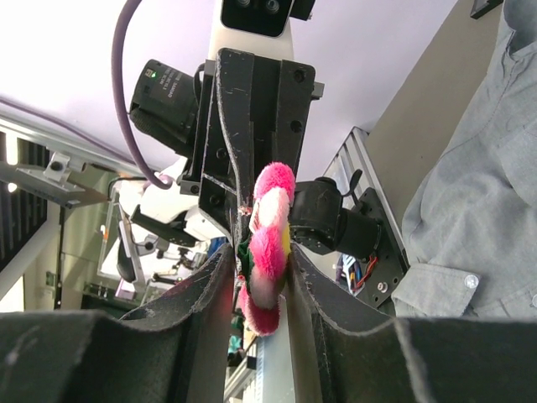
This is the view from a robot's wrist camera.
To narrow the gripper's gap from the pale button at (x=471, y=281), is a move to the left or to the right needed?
right
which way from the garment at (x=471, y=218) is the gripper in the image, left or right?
left
